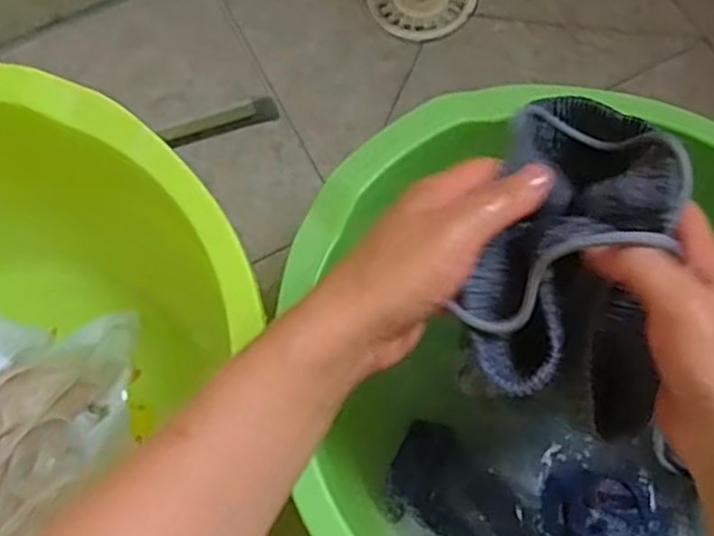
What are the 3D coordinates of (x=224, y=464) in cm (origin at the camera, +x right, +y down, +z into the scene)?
(-4.9, 7.5, 27.5)

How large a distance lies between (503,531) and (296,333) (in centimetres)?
27.1

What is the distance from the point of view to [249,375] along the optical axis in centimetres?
28.0

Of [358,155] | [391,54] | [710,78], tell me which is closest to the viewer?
[358,155]

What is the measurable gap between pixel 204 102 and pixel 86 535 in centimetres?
56.0

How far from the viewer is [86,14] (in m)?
0.771

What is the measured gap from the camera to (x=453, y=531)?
1.564ft

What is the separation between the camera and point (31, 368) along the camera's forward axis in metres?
0.550

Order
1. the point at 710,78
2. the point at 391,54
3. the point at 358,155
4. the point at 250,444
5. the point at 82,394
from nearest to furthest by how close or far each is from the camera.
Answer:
the point at 250,444, the point at 358,155, the point at 82,394, the point at 710,78, the point at 391,54

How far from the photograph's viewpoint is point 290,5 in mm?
779

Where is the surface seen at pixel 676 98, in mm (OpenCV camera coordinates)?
(302, -160, 656)

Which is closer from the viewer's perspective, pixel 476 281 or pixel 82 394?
pixel 476 281

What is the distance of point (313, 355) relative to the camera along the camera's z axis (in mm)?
287

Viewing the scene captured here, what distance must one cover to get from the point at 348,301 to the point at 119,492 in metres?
0.109

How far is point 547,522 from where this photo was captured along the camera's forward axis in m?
0.467

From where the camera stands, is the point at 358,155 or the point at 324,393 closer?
the point at 324,393

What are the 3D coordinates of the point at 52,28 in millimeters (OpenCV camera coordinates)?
(-299, -237, 775)

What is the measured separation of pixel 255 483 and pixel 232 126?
484 mm

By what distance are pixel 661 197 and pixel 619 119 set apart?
0.071 meters

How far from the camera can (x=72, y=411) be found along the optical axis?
0.541 metres

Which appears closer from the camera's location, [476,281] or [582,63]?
[476,281]

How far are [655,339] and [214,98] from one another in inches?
22.84

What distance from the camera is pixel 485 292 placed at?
33.2 centimetres
